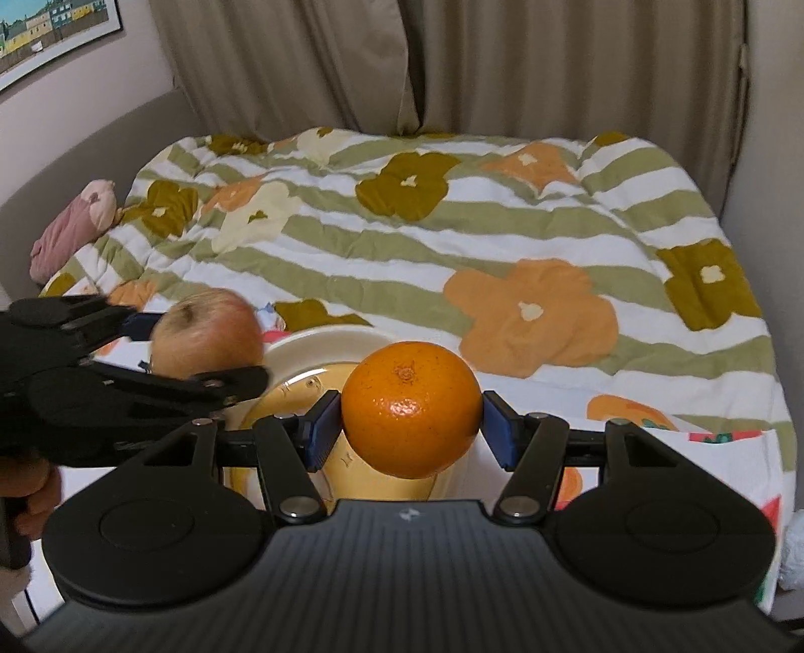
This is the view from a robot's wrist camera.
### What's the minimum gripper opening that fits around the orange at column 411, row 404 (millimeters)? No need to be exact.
49

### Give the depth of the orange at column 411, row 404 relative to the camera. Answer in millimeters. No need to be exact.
119

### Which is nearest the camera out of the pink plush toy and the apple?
apple

